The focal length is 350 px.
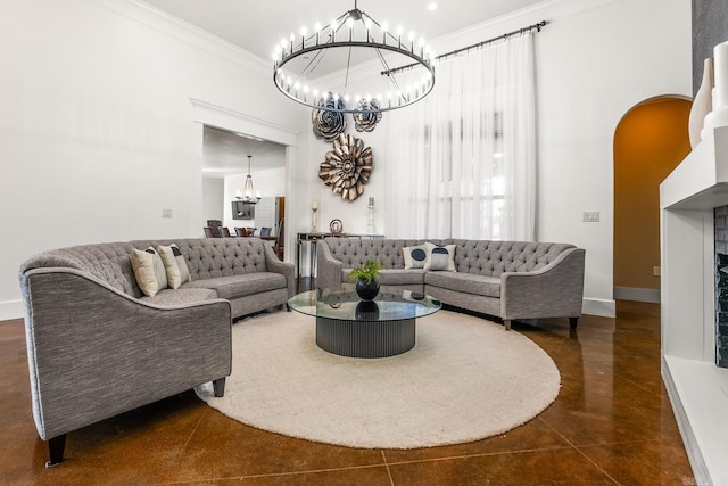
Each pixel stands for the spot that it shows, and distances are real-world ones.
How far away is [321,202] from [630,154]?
5.04m

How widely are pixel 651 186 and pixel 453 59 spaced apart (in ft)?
11.2

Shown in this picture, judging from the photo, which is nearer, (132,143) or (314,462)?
(314,462)

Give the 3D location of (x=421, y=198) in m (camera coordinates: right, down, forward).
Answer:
(0.88, -0.68, 5.32)

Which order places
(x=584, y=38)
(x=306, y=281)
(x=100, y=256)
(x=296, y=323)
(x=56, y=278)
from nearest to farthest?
(x=56, y=278) < (x=100, y=256) < (x=296, y=323) < (x=584, y=38) < (x=306, y=281)

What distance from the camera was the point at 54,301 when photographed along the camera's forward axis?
1.32 meters

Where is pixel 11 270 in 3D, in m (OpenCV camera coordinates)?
(-3.58, 0.28, 3.55)

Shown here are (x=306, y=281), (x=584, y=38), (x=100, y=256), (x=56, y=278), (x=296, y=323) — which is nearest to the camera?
(x=56, y=278)

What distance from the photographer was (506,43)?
4562 millimetres

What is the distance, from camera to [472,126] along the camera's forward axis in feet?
15.8

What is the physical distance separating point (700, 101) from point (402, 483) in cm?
228

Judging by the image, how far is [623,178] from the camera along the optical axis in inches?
206

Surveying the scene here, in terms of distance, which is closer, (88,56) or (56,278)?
(56,278)

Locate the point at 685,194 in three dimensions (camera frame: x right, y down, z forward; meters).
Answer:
(1.42, -0.22, 1.54)

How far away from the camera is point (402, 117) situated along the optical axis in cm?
546

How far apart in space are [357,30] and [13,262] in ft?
16.4

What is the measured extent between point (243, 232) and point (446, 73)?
21.2 ft

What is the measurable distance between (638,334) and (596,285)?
0.85 metres

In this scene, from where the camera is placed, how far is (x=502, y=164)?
4590mm

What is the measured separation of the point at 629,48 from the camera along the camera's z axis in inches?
153

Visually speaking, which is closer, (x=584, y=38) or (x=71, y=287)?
(x=71, y=287)

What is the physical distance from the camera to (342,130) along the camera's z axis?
20.8 feet

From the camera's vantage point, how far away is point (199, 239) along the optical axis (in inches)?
149
